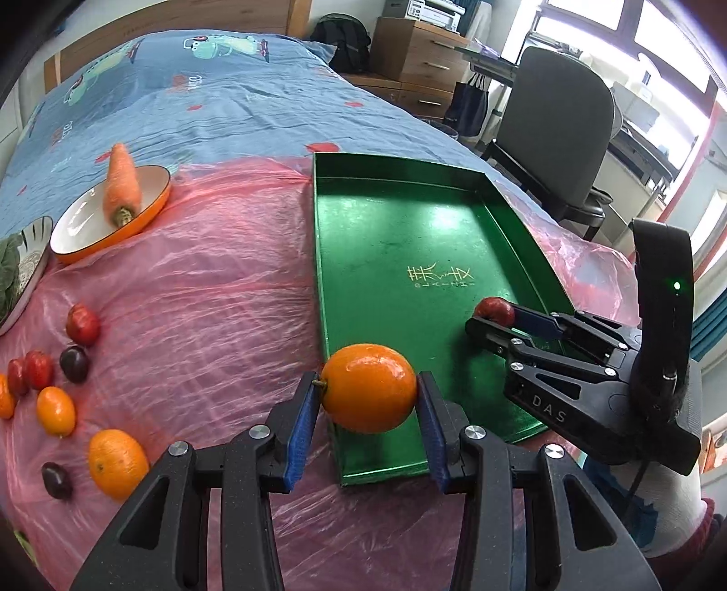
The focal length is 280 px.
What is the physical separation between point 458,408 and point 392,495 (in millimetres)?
83

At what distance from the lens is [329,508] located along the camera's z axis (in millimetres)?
122

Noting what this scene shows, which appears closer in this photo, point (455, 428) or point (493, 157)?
point (455, 428)

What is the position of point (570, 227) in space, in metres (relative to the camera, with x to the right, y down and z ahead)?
(1.213, -0.472, 1.265)

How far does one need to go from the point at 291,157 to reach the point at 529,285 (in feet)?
0.99

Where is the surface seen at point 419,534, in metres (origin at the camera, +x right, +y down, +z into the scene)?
(0.031, 0.127, 0.116)

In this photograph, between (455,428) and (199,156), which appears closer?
(455,428)

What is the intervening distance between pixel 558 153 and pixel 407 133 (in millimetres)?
553

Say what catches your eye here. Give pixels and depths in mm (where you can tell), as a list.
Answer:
- pink plastic sheet [218,295]: 176 mm
- green tray [390,218]: 265 mm
- carrot [121,181]

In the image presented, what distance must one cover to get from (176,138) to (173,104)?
1.021 feet

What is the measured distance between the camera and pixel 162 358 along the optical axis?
5.63 inches

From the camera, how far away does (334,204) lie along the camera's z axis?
261 mm

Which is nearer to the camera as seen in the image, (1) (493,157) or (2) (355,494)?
(2) (355,494)

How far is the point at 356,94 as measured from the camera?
0.58 meters

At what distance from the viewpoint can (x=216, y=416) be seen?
135 mm

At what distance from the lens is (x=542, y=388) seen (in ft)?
0.33

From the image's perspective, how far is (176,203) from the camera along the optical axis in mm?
218

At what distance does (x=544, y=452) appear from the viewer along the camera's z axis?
63 millimetres
